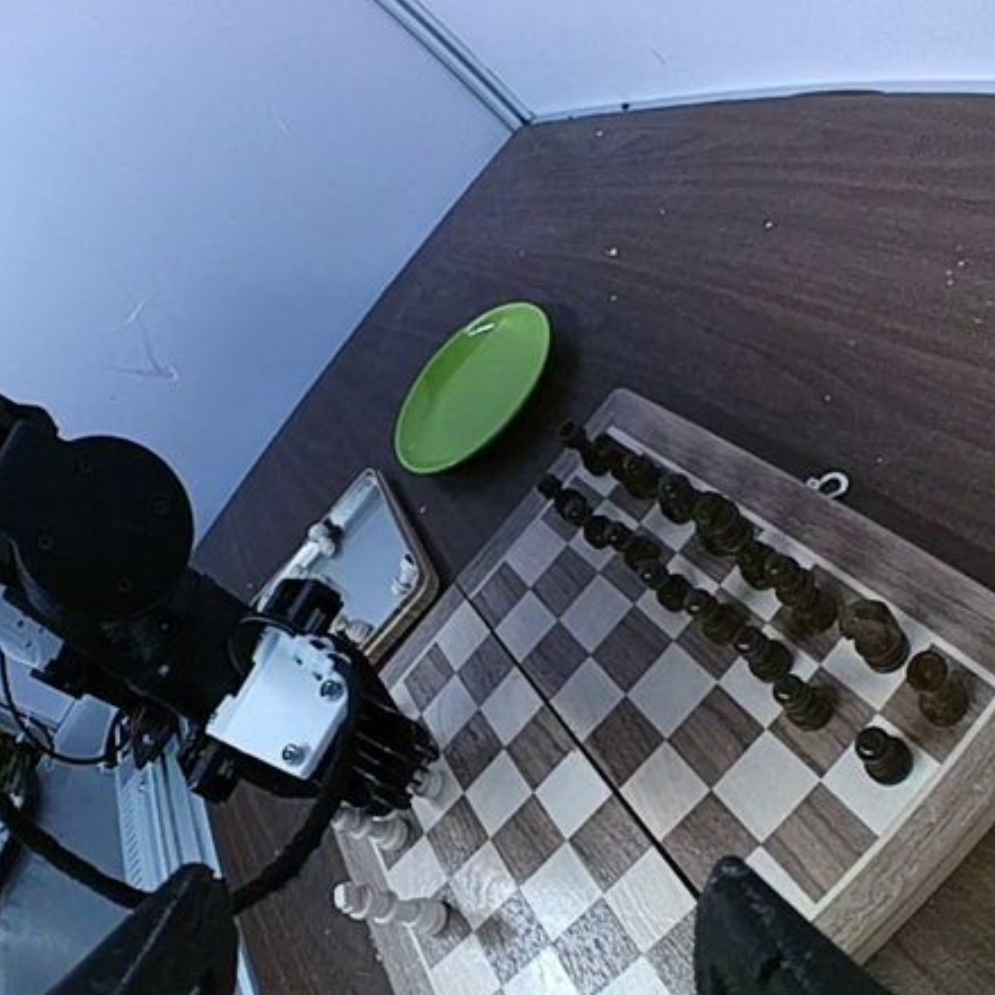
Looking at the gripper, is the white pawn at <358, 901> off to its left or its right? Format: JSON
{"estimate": "left"}
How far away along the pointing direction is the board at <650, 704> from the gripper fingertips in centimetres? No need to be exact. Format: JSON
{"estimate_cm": 17}
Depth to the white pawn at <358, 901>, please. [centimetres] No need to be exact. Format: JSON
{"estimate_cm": 28}
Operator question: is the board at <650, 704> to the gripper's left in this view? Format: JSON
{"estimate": false}
